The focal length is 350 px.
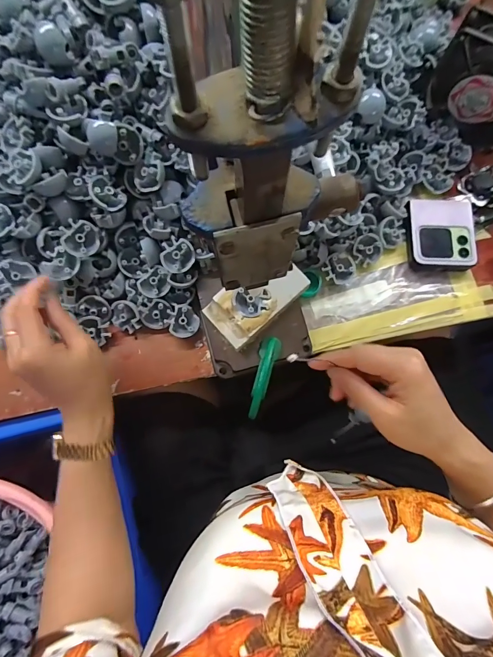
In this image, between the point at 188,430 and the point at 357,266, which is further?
the point at 188,430

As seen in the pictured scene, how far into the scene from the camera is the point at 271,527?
0.26m

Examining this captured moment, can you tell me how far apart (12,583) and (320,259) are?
53.7 centimetres

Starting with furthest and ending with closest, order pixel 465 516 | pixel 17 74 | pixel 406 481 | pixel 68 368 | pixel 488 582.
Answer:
pixel 406 481 > pixel 17 74 > pixel 68 368 > pixel 465 516 > pixel 488 582

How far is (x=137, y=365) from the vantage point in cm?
42.3

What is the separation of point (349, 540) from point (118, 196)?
383 millimetres

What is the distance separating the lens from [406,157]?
460mm

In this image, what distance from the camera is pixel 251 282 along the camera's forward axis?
0.934 feet

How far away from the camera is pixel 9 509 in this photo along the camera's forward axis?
441 mm

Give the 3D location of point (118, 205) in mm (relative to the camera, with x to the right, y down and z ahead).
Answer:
(-139, -134, 385)

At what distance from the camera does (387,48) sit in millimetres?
421

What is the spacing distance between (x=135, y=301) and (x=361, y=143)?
1.096ft

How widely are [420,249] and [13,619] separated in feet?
2.19

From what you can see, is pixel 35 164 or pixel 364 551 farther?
pixel 35 164

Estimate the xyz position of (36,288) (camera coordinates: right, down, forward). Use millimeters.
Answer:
(-185, -35, 311)

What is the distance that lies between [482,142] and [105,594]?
68.7 cm

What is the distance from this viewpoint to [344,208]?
254mm

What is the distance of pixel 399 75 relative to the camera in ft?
1.44

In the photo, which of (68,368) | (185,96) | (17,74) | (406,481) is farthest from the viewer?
(406,481)

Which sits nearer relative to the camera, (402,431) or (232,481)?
(402,431)

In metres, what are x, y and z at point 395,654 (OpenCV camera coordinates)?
(0.075, 0.164, 0.178)

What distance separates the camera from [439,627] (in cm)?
19.3

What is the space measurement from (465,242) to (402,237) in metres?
0.07
